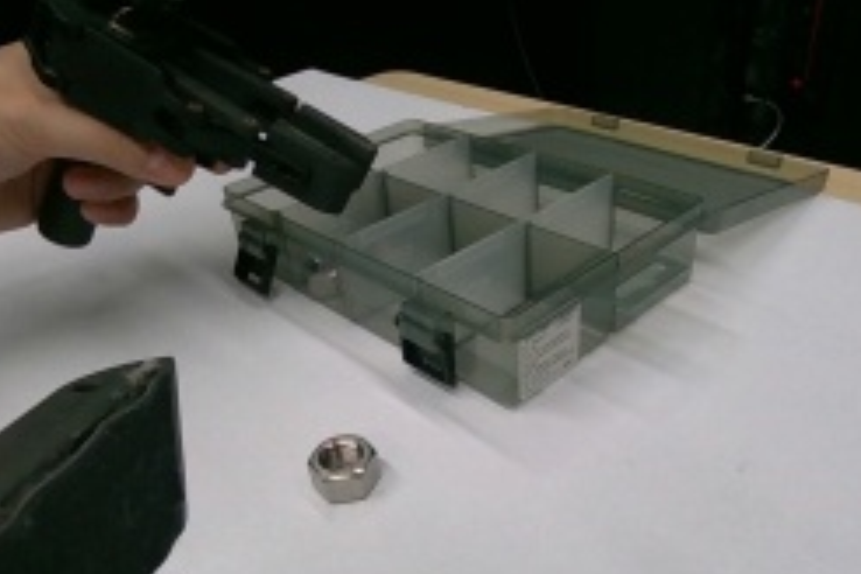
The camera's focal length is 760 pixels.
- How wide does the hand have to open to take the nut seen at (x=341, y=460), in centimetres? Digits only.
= 2
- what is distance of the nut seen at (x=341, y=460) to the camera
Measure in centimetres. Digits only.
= 26
